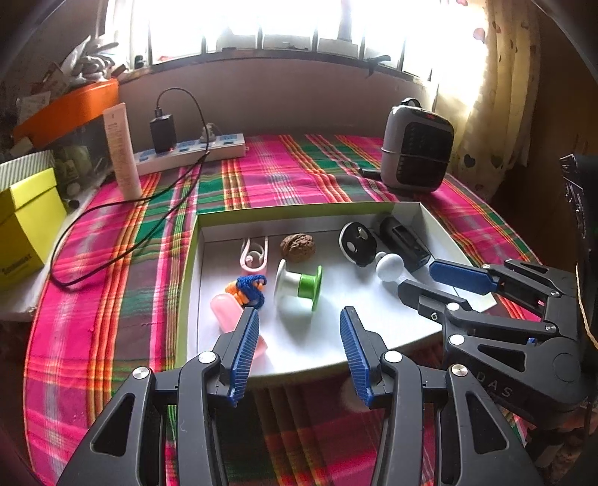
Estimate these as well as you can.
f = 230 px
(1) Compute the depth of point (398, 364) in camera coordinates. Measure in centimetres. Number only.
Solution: 7.1
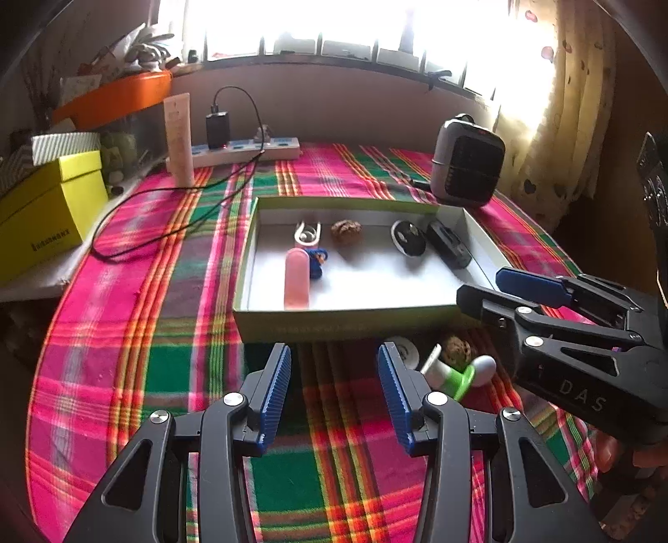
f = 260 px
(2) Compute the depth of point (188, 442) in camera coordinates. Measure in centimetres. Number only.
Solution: 6.1
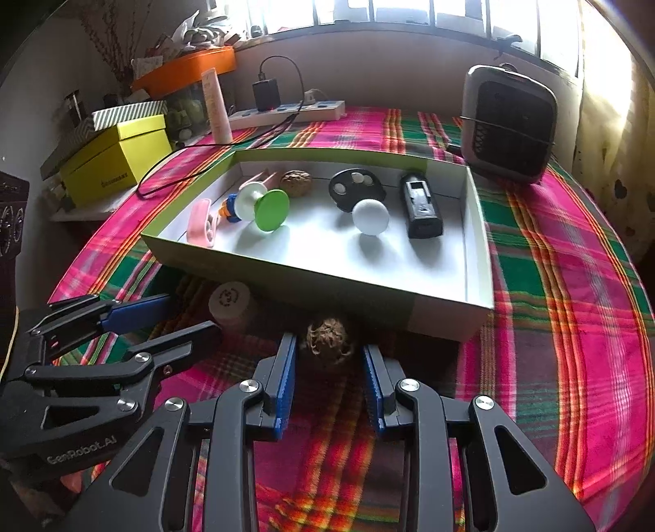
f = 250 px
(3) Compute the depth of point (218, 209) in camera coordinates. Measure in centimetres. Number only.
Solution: 20.8
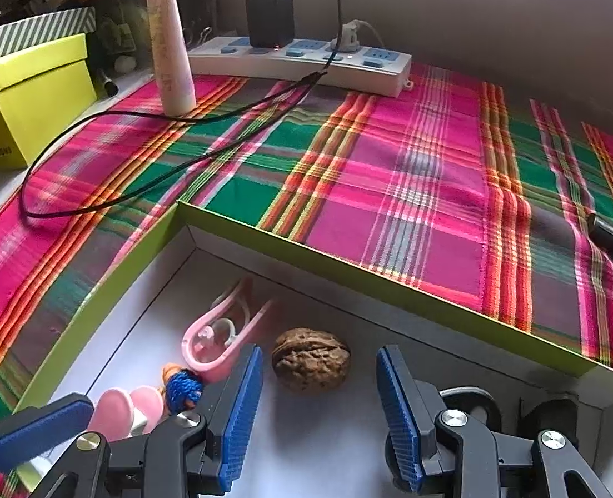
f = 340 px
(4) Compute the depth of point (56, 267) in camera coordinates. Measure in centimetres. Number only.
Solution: 18.0
